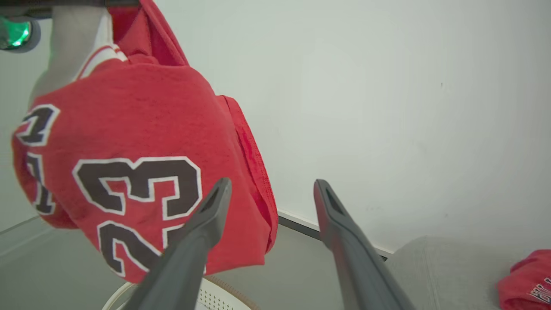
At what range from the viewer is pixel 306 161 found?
71.7cm

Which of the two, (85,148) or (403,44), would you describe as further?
(403,44)

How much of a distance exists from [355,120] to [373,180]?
19.5 cm

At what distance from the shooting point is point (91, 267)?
2.042ft

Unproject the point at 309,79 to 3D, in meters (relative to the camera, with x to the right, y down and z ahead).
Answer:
(0.099, -0.270, 0.609)

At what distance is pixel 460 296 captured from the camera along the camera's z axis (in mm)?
280

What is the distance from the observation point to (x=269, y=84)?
0.67 m

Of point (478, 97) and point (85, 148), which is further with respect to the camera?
point (478, 97)

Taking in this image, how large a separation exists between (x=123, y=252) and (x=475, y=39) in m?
0.70

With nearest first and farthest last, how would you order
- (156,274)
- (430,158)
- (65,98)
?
(156,274) < (65,98) < (430,158)

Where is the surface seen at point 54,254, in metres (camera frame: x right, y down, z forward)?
(-0.722, 0.269, 0.647)

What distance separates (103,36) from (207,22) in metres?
0.67

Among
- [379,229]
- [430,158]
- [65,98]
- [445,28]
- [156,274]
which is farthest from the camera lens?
[379,229]

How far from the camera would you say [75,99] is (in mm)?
119

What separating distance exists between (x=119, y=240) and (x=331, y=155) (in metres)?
0.61

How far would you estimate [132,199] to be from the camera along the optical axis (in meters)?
0.14

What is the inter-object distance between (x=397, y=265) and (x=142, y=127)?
47.8 cm

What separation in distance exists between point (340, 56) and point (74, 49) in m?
0.57

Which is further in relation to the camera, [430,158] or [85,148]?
[430,158]

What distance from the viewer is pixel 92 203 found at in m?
0.13

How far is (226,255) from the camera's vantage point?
0.579 feet

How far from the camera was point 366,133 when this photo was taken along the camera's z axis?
0.60m

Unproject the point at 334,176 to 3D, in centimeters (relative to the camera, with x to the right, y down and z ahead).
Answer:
(19.5, 1.4, 69.3)
